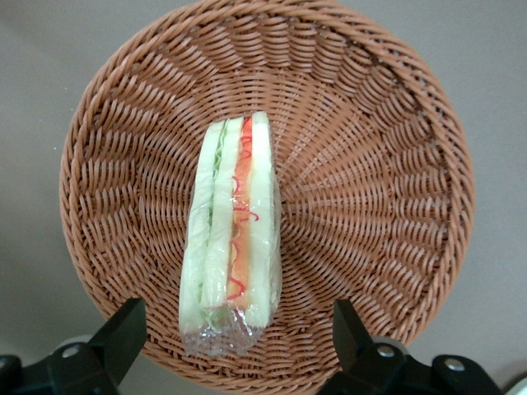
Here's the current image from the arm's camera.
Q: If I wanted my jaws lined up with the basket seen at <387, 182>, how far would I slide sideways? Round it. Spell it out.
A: Right by four inches.
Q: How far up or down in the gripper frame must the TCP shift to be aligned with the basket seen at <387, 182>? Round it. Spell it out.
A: Up by two inches.
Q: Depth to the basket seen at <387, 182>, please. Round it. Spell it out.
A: Ten inches.
